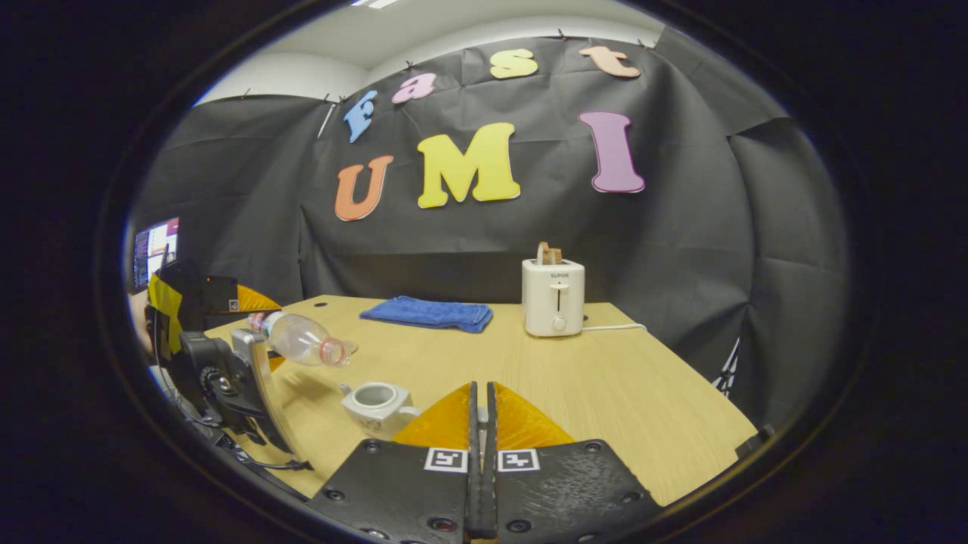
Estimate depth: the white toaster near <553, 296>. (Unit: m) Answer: 0.480
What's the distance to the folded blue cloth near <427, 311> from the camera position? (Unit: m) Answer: 0.664
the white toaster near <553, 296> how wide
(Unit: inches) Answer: 5.0
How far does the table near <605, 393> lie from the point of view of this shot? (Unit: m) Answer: 0.280
